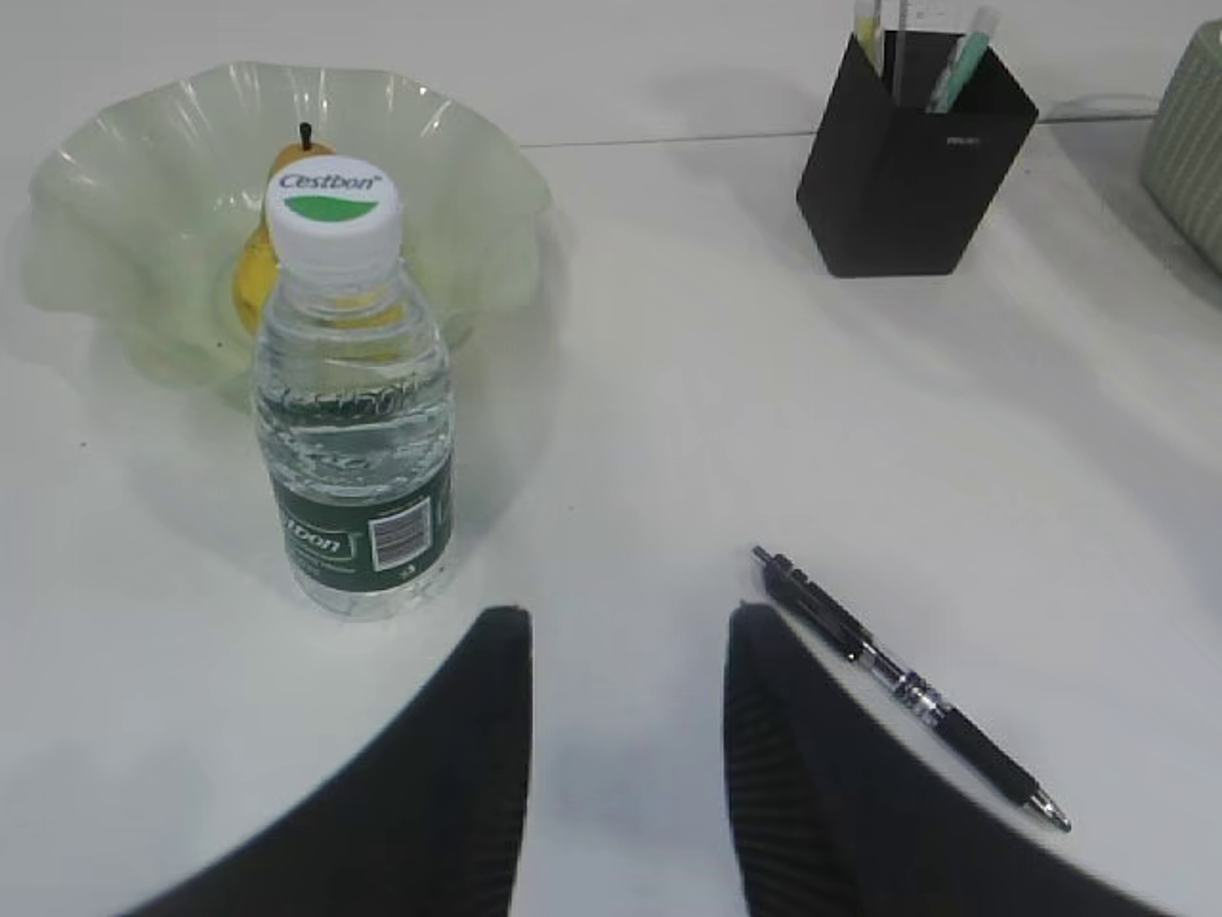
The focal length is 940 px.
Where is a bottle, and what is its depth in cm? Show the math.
Position in the image: (354, 402)
Edges: (254, 387), (449, 387)
Apparent span = 449 - 254 = 195 px
True span ≈ 5.4 cm
Distance from the camera = focal length * true span / apparent span = 940 * 5.4 / 195 = 26.0 cm
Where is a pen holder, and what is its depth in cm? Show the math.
Position in the image: (902, 180)
Edges: (820, 129), (995, 190)
Apparent span = sqrt((995 - 820)^2 + (190 - 129)^2) = 185 px
True span ≈ 9.5 cm
Distance from the camera = focal length * true span / apparent span = 940 * 9.5 / 185 = 48.3 cm
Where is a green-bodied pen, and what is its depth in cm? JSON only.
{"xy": [965, 58], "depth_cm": 48.0}
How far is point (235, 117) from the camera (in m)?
0.460
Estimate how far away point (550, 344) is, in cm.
45.4
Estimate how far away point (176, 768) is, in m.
0.311
